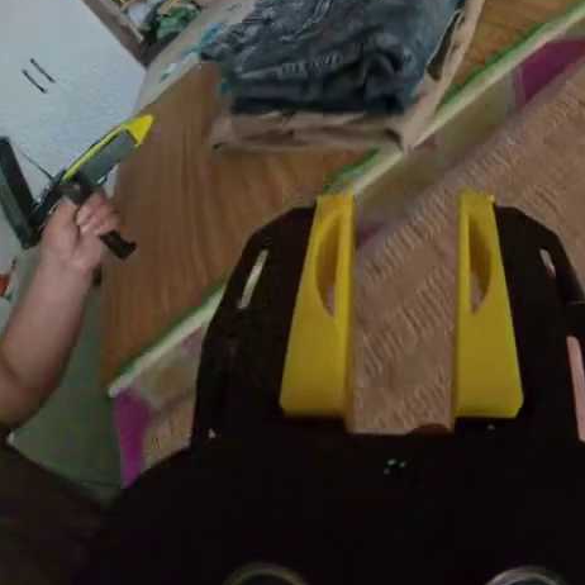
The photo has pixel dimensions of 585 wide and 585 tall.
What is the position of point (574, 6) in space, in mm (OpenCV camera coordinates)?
(382, -396, 287)

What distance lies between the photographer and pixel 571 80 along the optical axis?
0.891 feet

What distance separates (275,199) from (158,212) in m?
0.351

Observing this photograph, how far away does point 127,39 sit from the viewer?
187.7 cm

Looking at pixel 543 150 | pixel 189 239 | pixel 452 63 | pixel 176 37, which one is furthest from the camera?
pixel 176 37

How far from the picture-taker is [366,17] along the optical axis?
31.3cm

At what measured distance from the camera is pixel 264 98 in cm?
46.0

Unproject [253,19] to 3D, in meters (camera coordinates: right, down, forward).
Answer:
(-0.090, -0.414, 0.470)

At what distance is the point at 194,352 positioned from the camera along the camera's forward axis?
49.6cm

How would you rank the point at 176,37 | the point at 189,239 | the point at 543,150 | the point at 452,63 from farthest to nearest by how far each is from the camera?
the point at 176,37 > the point at 189,239 > the point at 452,63 > the point at 543,150

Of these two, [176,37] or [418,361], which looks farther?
[176,37]

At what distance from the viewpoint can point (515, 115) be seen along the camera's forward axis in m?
0.309

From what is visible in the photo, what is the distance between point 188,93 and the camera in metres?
1.016

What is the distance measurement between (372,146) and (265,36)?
0.237m

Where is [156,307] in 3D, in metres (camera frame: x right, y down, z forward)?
(-0.220, 0.030, 0.586)

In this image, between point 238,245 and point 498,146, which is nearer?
point 498,146

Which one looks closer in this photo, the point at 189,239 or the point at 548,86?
the point at 548,86

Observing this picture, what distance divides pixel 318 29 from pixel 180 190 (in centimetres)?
44.0

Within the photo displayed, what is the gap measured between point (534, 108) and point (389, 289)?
0.262 m

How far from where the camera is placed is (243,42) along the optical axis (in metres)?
0.464

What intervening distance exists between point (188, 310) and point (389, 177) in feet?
1.087

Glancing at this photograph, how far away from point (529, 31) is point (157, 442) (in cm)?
76.9

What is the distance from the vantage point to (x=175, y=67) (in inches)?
53.62
